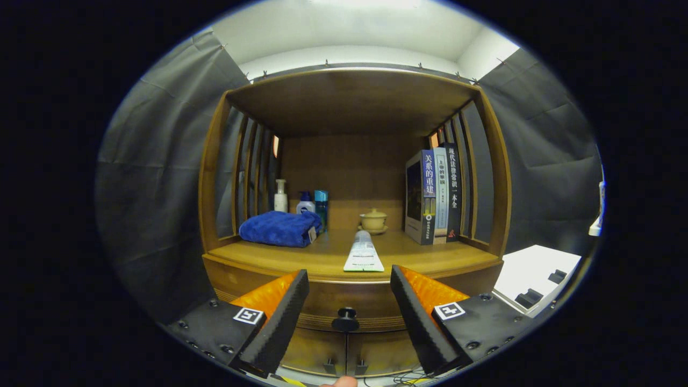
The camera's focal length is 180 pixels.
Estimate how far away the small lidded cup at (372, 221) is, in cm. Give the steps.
Real size ~ 7.5 cm
Edge pixels: (360, 220), (386, 223)
Size in pixels = sqrt((386 - 360)**2 + (223 - 220)**2) = 26 px
Depth = focal length * real size / size in pixels = 180 * 7.5 / 26 = 51.9 cm
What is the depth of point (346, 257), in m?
0.306
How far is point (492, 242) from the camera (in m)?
0.237
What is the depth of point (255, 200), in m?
0.451
